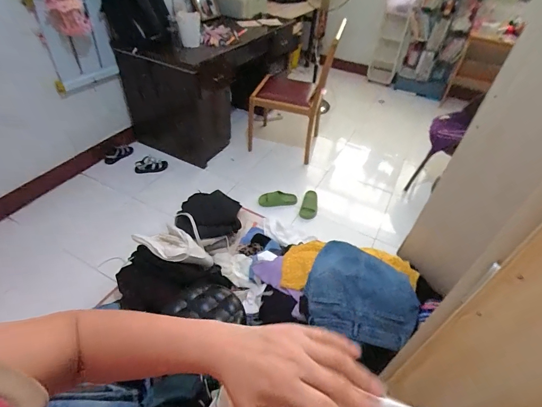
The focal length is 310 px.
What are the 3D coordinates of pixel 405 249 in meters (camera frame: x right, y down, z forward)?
(0.552, 0.189, 1.260)

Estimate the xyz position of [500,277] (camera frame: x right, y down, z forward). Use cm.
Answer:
(29.9, 9.6, 39.8)

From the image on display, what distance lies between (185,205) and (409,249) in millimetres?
1139

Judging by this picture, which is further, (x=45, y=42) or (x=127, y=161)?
(x=127, y=161)

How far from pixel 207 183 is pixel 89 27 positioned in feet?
3.341

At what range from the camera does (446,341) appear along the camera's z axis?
51.4 centimetres

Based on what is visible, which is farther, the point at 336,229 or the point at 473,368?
the point at 336,229

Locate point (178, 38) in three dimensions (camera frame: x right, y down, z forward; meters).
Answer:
(-0.546, -0.969, 1.804)

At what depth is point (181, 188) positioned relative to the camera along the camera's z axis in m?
1.989

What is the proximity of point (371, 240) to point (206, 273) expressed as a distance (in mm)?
947

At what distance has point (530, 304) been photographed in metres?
0.389

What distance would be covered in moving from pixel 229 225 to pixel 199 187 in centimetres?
47.9

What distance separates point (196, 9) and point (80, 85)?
85.9 cm

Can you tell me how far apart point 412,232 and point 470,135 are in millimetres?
432

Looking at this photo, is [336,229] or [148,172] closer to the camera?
[336,229]

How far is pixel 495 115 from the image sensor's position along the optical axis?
2.875 ft

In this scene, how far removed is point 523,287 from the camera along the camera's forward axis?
384 mm

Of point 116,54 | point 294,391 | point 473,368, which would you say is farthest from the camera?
point 116,54

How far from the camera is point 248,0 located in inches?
92.73

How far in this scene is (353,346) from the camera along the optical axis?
0.312 metres

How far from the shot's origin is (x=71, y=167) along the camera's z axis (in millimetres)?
2091

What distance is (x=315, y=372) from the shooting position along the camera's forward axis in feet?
0.873

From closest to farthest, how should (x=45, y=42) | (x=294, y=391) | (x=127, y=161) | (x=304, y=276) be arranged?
(x=294, y=391) → (x=304, y=276) → (x=45, y=42) → (x=127, y=161)
